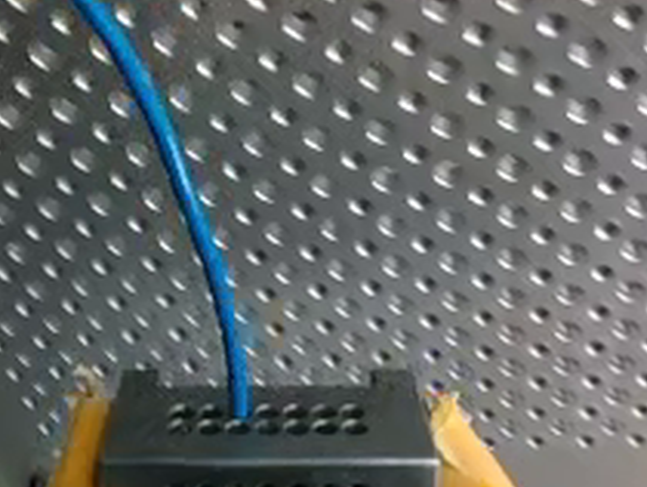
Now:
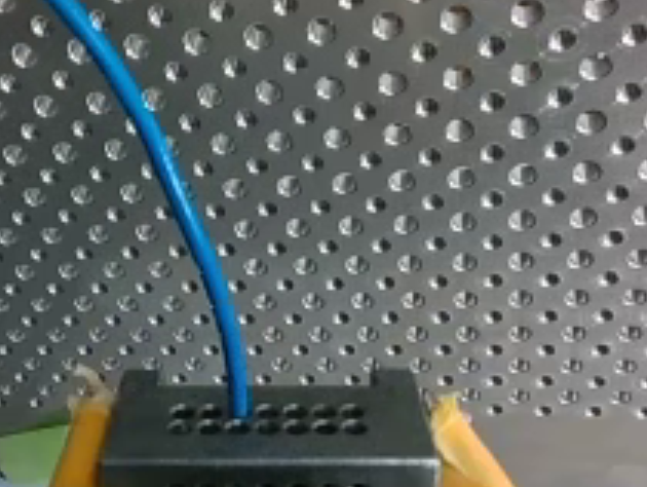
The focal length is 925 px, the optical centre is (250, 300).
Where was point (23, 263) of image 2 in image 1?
[96, 312]
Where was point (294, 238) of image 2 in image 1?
[382, 278]
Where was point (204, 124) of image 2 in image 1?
[299, 168]
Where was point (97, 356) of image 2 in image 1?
hidden
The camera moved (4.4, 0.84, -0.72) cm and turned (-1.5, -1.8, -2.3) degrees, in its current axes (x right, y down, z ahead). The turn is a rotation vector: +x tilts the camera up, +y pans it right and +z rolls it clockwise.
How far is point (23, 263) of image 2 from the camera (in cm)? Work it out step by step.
In image 1: (96, 312)
Lens distortion: small
Corrected for the turn = (96, 312) rotated by (1.5, 1.8, 2.3) degrees = (126, 282)
Disparity in x = 126 - 23 = 103 px
Pixels from centre = 126 - 250 = -124 px
Depth = (focal length · move right - pixels from centre · move ahead) / disparity = (925 · 4.4 - (-124) · (-0.72)) / 103 = (4070 - 89.28) / 103 = 3980.72 / 103 = 38.6 cm
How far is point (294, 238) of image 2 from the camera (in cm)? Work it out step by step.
In image 1: (382, 278)
Lens distortion: small
Corrected for the turn = (382, 278) rotated by (1.5, 1.8, 2.3) degrees = (413, 260)
Disparity in x = 413 - 294 = 119 px
Pixels from centre = 413 - 250 = 163 px
Depth = (focal length · move right - pixels from centre · move ahead) / disparity = (925 · 4.4 - 163 · (-0.72)) / 119 = (4070 - (-117.36)) / 119 = 4187.36 / 119 = 35.2 cm
